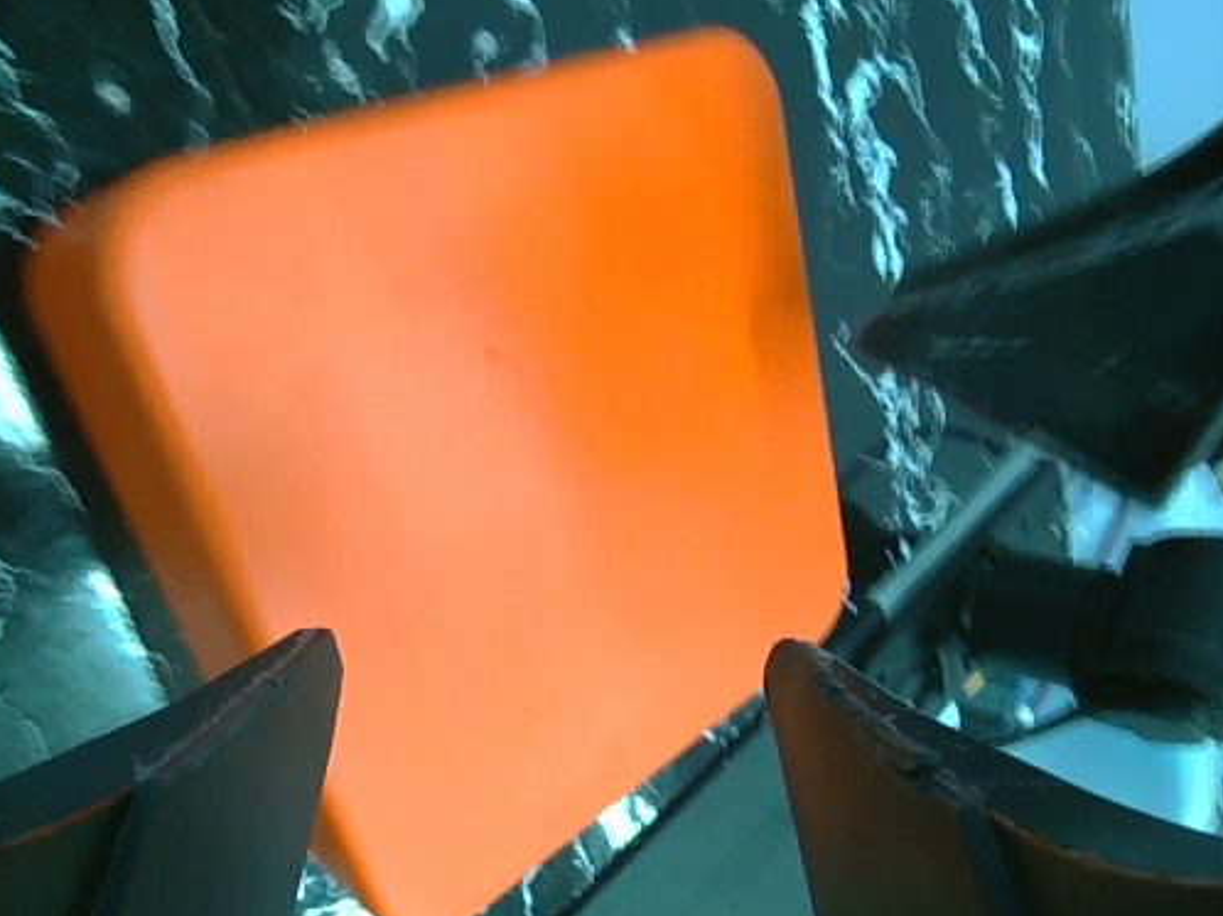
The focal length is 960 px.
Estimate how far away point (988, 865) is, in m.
0.076
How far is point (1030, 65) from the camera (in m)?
0.470
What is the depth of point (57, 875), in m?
0.068
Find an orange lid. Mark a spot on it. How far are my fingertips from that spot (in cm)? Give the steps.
Where the fingertips would meet: pixel (553, 663), depth: about 14.9 cm
Orange lid: pixel (440, 376), depth: about 20.7 cm
Ahead = object depth - fingertip depth = 20.7 - 14.9 = 5.8 cm
Right of the fingertips: about -2.5 cm
Down from the fingertips: about -5.4 cm
Straight-line distance = sqrt(ahead^2 + right^2 + down^2) = sqrt(5.8^2 + (-2.5)^2 + (-5.4)^2) = 8.3 cm
